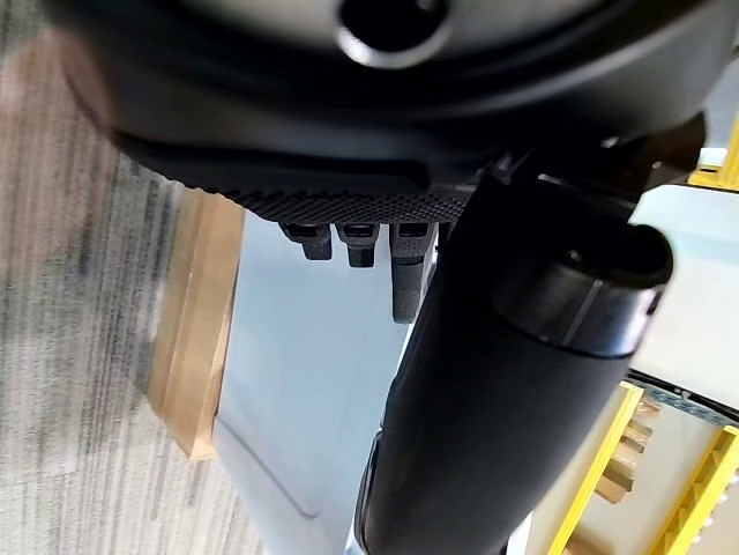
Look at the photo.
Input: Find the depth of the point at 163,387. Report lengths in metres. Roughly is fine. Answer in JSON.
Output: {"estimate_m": 0.55}
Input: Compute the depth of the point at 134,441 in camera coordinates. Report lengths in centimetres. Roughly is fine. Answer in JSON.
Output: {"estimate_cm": 55}
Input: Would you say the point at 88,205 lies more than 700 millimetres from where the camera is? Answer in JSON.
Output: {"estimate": false}
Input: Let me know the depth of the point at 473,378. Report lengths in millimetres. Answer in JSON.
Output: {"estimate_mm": 68}
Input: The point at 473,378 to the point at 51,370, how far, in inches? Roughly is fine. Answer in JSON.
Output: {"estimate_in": 23}
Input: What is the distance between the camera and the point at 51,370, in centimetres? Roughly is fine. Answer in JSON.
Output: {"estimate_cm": 45}
